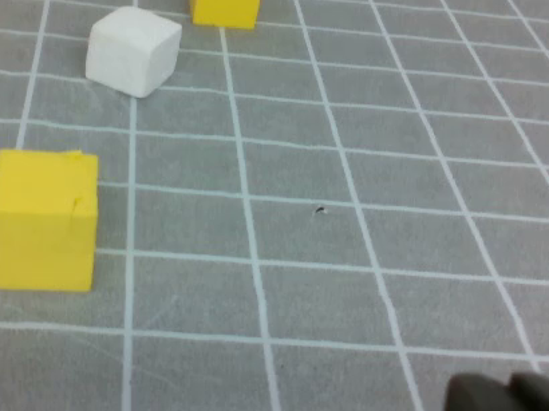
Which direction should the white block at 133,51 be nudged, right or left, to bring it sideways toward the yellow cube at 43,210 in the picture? left
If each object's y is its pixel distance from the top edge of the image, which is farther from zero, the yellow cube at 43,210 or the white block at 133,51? the yellow cube
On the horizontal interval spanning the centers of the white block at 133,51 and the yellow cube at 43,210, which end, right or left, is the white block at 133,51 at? right
